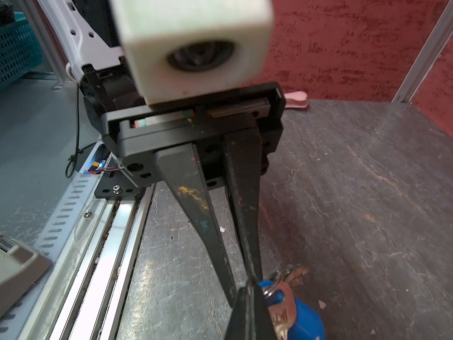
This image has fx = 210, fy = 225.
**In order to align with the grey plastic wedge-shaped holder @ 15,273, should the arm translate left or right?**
Left.

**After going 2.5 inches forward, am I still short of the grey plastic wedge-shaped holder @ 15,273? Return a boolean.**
True

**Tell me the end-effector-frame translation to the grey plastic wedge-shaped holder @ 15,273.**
9.8 inches left, 3.7 inches down, 3.7 inches forward.

